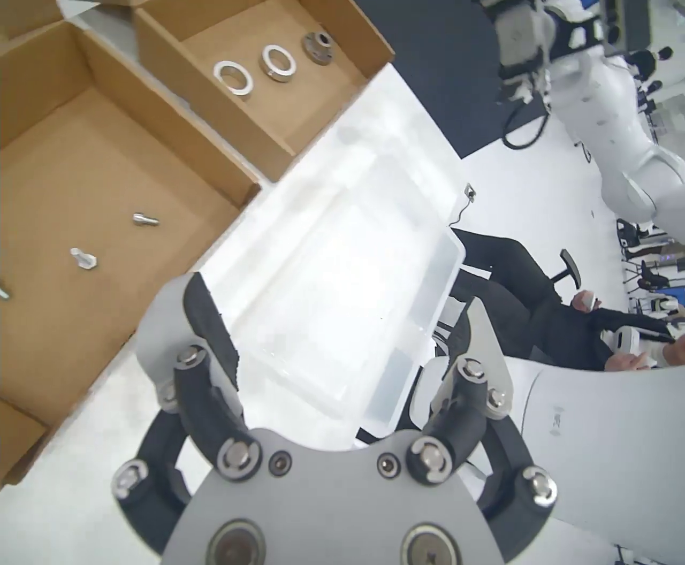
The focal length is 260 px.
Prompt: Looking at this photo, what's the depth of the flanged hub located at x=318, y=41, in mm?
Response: 387

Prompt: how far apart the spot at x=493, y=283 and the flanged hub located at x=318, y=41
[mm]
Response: 1061

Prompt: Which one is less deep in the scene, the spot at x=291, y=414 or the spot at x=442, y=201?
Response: spot at x=291, y=414

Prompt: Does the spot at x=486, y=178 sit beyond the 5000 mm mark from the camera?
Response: No.

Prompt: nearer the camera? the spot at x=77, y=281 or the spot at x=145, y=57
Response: spot at x=77, y=281

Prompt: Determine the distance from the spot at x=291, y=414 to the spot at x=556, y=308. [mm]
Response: 1316

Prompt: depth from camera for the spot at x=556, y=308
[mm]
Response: 1104

